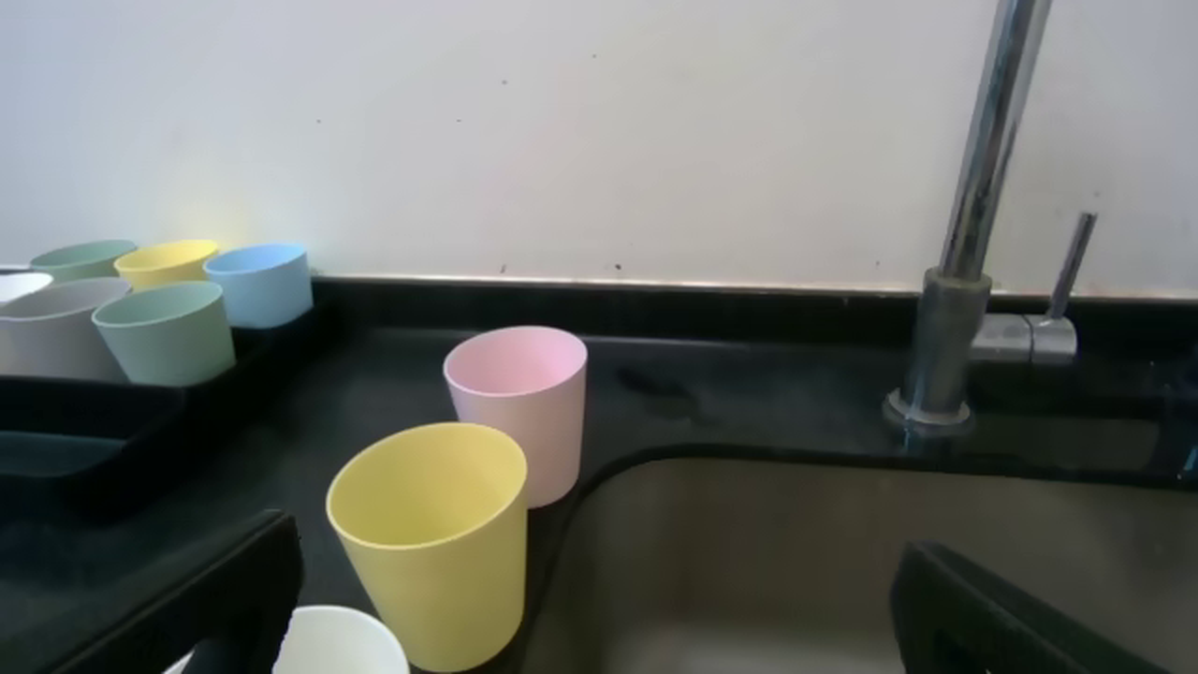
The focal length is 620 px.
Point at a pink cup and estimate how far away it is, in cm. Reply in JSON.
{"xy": [517, 366], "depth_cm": 36.1}
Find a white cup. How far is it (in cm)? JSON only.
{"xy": [339, 643], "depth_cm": 18.1}
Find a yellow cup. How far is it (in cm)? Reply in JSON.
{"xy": [160, 264], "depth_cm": 52.8}
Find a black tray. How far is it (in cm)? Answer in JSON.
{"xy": [115, 422], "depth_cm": 41.3}
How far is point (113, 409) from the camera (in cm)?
40.8
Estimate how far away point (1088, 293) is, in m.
0.453
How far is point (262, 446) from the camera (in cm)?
41.5
